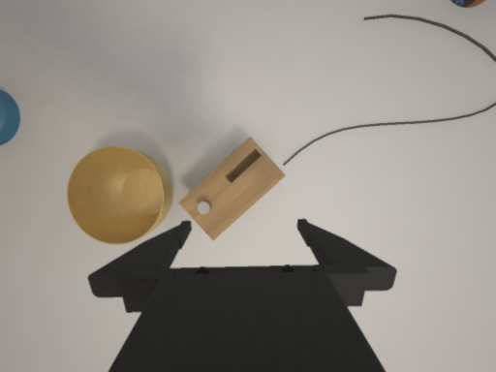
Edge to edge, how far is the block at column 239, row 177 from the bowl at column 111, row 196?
roughly 1.6cm

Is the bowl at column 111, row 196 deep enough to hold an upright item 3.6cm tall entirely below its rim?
yes

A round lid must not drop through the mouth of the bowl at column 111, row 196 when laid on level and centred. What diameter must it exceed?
roughly 11.6cm

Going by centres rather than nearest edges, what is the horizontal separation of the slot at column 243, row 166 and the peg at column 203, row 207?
roughly 6.4cm

